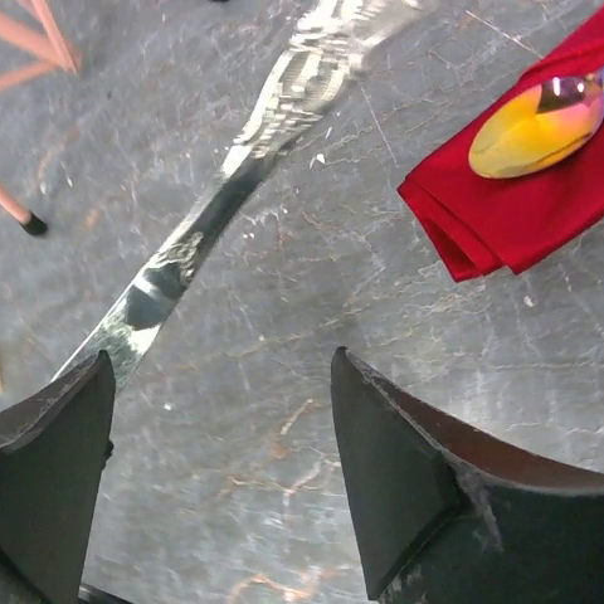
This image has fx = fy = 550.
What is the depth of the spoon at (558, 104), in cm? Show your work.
Physical size ≈ 3.6 cm
Endpoints: (547, 79), (578, 148)
Size in the image = sqrt((578 - 547)^2 + (148 - 79)^2) = 76 px
Depth = focal length * physical size / size in the image = 550 * 3.6 / 76 = 26.1 cm
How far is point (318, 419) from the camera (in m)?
0.349
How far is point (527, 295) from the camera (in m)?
0.279
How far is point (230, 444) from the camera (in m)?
0.392
